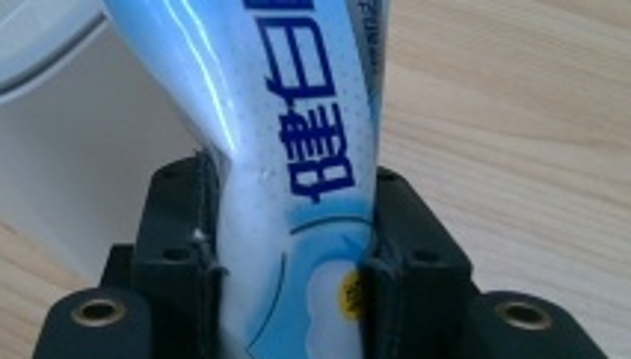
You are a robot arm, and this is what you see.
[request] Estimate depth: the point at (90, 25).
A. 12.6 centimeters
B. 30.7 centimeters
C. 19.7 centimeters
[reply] A. 12.6 centimeters
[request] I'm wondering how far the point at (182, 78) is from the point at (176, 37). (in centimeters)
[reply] 0.5 centimeters
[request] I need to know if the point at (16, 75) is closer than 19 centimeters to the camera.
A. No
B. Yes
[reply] B. Yes
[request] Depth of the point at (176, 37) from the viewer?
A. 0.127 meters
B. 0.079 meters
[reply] B. 0.079 meters
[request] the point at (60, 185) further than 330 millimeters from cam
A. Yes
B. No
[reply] B. No
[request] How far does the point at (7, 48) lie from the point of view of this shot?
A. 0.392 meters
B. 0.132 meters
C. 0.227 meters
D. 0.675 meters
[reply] B. 0.132 meters
